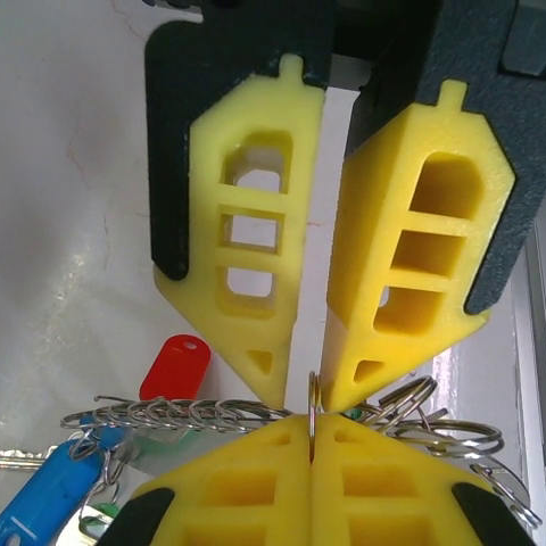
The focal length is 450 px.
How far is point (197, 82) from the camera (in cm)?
6.3
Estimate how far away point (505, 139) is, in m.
0.068
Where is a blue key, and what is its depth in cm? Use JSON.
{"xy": [54, 491], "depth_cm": 16.7}
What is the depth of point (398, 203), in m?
0.071
